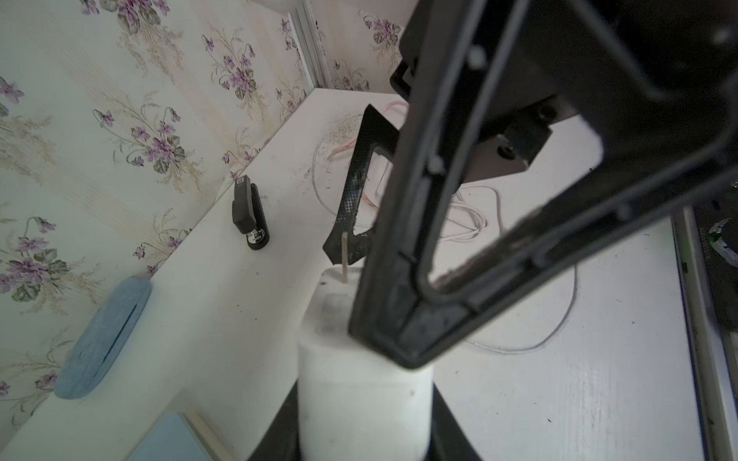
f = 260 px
Measured from the camera, point (243, 44) sits behind point (63, 389) by 21.2 cm.
Measured from the camera, point (198, 259) sits behind point (283, 378) by 13.0 cm.
Measured from the camera, point (120, 269) sits behind point (122, 371) by 7.1 cm.
